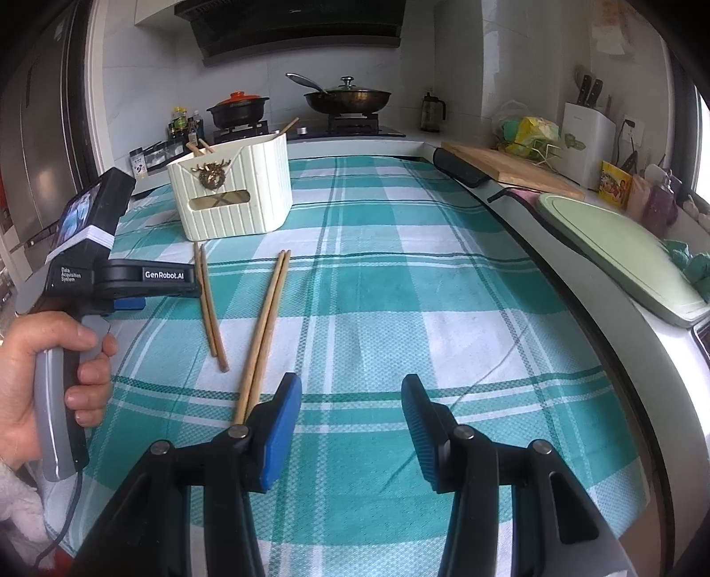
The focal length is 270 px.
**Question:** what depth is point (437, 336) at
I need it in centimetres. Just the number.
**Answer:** 21.1

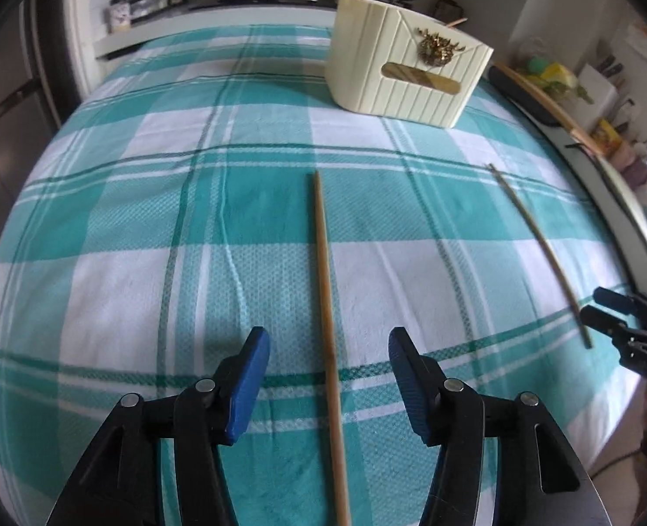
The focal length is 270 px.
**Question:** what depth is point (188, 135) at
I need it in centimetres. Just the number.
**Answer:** 20.1

